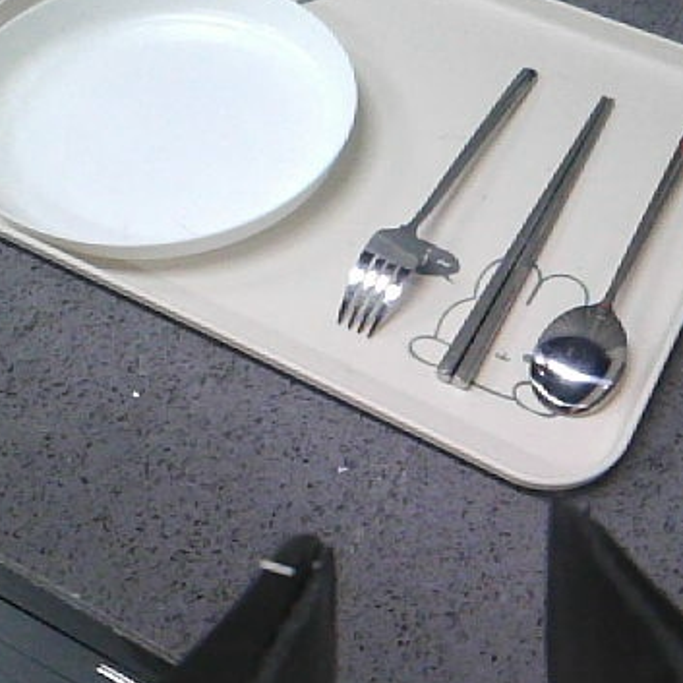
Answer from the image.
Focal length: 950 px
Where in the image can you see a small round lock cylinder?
I don't see the small round lock cylinder anywhere in the frame.
How far in front of the tool tip does the round white plate at (153,109) sit along the tool axis, ignoring sideways offset?
Depth-wise, along the approach, the round white plate at (153,109) lies in front of the fingers by 37.0 cm.
Give the pixel coordinates of the fork.
(393,252)
In a straight line, how far is the spoon from the fingertips?
Straight-line range from the fingertips to the spoon: 30.4 cm.
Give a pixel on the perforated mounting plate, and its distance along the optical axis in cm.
I can't spot any perforated mounting plate.
So is the cream tray at (395,16) left of the fingers, or right of them?
Relative to my fingers, the cream tray at (395,16) is on my left.
